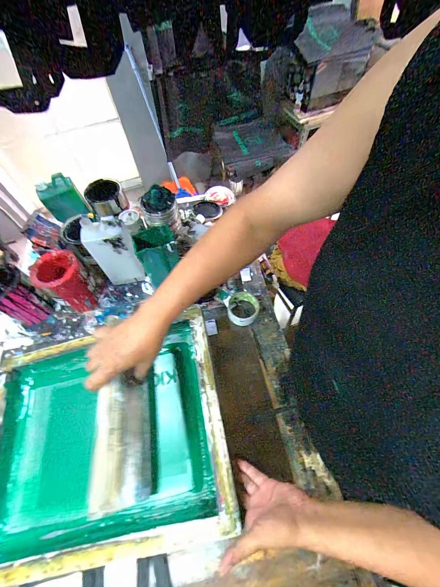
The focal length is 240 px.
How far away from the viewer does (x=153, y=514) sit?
43.4 cm

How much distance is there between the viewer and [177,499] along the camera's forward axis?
440 millimetres

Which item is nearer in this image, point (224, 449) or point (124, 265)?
point (224, 449)

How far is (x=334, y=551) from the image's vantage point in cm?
30.9

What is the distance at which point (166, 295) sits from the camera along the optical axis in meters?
0.36

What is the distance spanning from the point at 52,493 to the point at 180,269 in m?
0.53

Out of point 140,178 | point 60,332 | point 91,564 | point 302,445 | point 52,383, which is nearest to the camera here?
point 91,564

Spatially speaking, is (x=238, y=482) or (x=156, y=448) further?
(x=156, y=448)

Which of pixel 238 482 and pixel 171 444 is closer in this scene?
pixel 238 482

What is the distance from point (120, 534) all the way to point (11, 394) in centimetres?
38.9

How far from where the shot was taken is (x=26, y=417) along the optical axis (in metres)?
0.56

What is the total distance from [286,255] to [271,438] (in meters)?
0.64

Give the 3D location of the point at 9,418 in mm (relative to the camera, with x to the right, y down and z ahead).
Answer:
(-465, 277, 539)

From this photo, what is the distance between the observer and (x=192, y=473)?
453 mm

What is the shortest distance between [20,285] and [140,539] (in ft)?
1.99

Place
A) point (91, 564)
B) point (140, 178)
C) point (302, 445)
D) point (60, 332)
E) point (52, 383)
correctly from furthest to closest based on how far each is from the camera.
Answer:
1. point (140, 178)
2. point (60, 332)
3. point (52, 383)
4. point (302, 445)
5. point (91, 564)

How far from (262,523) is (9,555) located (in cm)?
46.7

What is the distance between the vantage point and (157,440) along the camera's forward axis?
1.626 feet

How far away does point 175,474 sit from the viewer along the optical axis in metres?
0.46

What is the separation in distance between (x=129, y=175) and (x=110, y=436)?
247.1cm

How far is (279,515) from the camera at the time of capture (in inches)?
13.63

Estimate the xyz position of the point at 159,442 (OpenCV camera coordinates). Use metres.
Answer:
(-0.123, 0.300, 0.493)

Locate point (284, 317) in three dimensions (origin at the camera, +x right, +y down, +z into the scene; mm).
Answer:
(350, 127, 1315)
